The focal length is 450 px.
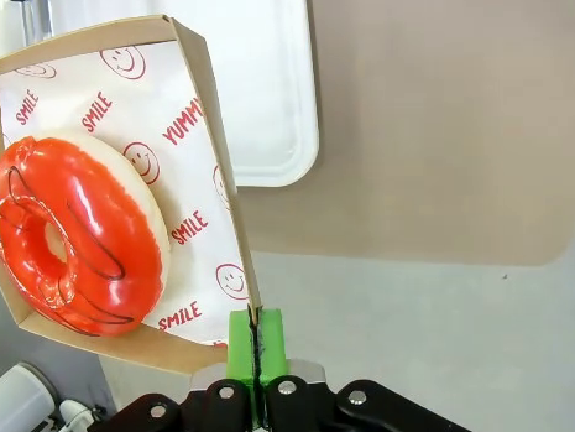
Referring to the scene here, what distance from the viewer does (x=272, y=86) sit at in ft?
1.296

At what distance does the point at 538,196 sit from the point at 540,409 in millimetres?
1192

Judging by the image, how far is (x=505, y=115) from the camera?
35.1 cm

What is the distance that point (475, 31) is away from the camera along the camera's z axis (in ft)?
1.091

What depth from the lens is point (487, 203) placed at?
38.5cm

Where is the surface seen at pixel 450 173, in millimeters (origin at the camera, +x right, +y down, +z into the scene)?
(148, -37, 385)

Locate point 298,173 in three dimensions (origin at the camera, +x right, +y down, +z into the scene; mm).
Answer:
(10, -38, 402)

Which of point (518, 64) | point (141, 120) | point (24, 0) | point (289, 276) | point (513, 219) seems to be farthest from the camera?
point (289, 276)

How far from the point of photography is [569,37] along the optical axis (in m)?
0.307

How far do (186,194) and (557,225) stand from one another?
0.360 m

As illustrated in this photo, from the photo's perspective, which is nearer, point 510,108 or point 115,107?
point 115,107

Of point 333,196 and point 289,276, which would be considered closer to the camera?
point 333,196

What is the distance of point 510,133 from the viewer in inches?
14.00

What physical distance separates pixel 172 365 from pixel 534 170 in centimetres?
34.1

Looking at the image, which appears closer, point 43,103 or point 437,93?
point 43,103

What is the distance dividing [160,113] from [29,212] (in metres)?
0.067

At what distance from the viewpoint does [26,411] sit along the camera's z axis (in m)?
2.295

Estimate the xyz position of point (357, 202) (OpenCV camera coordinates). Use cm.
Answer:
(6.7, -1.3, 42.3)

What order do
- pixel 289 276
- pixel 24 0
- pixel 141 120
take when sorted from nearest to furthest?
pixel 141 120 < pixel 24 0 < pixel 289 276

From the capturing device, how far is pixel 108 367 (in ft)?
6.963

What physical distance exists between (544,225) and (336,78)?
0.780 feet

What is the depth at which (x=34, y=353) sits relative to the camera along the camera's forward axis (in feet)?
7.956

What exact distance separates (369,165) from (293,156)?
0.230 ft
